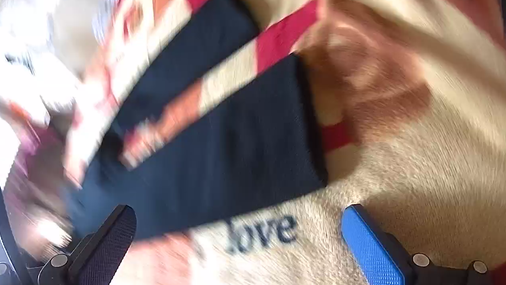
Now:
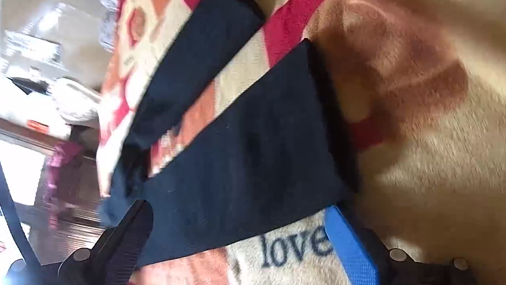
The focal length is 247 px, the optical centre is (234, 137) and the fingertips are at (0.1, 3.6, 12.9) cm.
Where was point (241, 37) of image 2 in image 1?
[233, 44]
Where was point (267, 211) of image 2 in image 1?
[241, 200]
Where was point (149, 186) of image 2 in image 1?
[122, 173]
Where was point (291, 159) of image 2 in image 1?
[266, 152]
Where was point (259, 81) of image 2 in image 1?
[246, 85]
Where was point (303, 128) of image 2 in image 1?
[280, 127]
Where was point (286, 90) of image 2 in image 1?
[270, 95]
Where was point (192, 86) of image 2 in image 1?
[178, 83]
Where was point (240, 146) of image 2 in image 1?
[220, 140]
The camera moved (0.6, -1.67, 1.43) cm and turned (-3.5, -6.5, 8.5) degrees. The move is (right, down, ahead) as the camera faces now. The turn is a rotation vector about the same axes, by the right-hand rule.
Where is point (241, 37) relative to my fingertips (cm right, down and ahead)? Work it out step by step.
Same point in image 1: (233, 44)
Lens distortion: too large to triangulate
Depth ≈ 23.6 cm
Right of the camera ≈ 0.7 cm
Down from the camera ≈ -10.1 cm
From the fingertips = (right, down, depth) - fingertips = (0.7, -10.1, 23.6) - (0.1, 3.6, 12.9) = (0.6, -13.7, 10.7) cm
Is that point where the fingertips would close? no
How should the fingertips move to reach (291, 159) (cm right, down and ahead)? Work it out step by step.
Same point in image 1: (266, 152)
Lens distortion: small
Without the rotation = (266, 152) rotated by (3.5, 6.5, -8.5) degrees = (296, 130)
Parallax in y = 130 - 159 = -29 px
Pixels from centre = 130 - 137 = -7 px
Depth = (focal length × move down - pixels from centre × move ahead) / parallax = (247 × (-1.67) - (-7) × 1.43) / (-29) = (-412.49 - (-10.01)) / (-29) = -402.48 / (-29) = 13.9 cm
Right of the camera = (x - centre x) × depth / focal length = (291 - 234) × 13.9 / 247 = 3.2 cm
Down from the camera = (y - centre y) × depth / focal length = (159 - 137) × 13.9 / 247 = 1.2 cm
From the fingertips = (right, down, depth) - fingertips = (3.2, 1.2, 13.9) - (0.1, 3.6, 12.9) = (3.1, -2.4, 1.0) cm
Is that point where the fingertips would close? no
